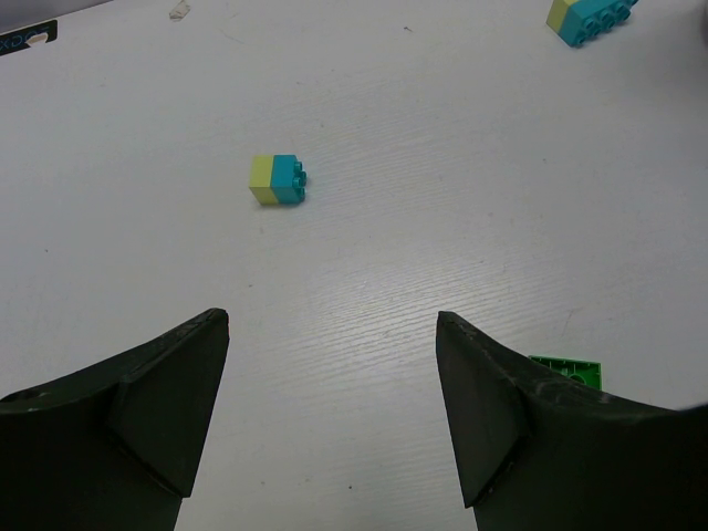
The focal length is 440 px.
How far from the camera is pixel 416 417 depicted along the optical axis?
324 mm

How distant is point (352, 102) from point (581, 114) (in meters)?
0.210

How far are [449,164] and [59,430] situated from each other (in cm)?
37.1

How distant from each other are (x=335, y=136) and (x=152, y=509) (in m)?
0.368

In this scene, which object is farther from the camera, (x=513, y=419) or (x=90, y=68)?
(x=90, y=68)

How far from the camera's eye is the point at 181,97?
0.457m

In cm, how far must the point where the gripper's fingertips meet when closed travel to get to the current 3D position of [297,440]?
21.5

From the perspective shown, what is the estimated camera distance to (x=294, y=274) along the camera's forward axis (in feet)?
1.228

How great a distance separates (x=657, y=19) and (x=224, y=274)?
18.57 inches

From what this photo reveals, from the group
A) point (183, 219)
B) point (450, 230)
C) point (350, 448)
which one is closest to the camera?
point (350, 448)

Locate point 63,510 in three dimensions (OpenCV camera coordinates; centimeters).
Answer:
(-4.5, 3.8, 6.9)

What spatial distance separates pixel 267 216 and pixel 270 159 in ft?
0.166

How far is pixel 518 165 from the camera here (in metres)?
0.379

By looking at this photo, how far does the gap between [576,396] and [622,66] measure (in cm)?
44.0

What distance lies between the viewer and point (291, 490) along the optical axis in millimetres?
319

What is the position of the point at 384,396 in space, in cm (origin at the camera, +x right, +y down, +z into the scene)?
(3.0, 9.7, 33.2)

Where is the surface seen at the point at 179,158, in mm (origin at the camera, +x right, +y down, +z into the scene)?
(-166, -111, 432)

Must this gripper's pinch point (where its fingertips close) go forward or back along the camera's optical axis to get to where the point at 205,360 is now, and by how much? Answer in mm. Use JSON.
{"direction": "back", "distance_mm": 22}

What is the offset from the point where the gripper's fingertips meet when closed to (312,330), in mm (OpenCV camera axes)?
(-22, 33, 207)

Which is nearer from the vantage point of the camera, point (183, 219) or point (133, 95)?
point (183, 219)

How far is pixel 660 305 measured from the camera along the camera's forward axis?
12.81 inches

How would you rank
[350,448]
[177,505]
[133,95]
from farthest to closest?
[133,95]
[350,448]
[177,505]

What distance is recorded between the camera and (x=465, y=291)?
349 millimetres

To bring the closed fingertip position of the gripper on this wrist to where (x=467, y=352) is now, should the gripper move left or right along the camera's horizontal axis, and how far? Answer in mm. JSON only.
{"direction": "right", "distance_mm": 36}

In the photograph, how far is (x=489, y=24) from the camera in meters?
0.433

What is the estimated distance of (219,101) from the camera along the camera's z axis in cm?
44.8

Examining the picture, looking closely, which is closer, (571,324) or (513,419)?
(513,419)
